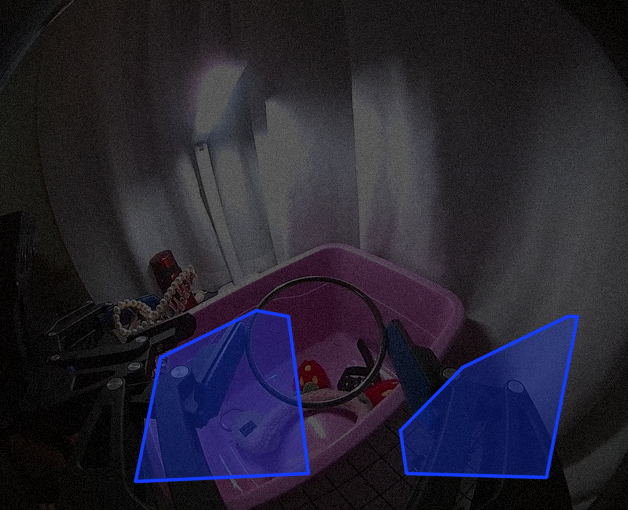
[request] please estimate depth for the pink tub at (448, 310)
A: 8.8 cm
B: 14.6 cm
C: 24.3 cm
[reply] C
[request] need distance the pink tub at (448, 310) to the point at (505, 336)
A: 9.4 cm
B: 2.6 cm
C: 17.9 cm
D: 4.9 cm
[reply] A
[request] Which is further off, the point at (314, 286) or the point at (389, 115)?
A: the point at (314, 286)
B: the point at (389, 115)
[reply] A
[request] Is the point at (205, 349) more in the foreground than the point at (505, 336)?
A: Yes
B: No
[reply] A
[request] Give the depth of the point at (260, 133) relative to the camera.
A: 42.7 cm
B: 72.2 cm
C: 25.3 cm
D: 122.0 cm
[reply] A
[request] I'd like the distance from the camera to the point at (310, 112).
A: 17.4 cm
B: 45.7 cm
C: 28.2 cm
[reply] C
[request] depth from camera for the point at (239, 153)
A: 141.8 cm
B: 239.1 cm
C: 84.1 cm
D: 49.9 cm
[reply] D
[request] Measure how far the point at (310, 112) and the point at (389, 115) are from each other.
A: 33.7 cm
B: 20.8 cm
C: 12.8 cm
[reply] C
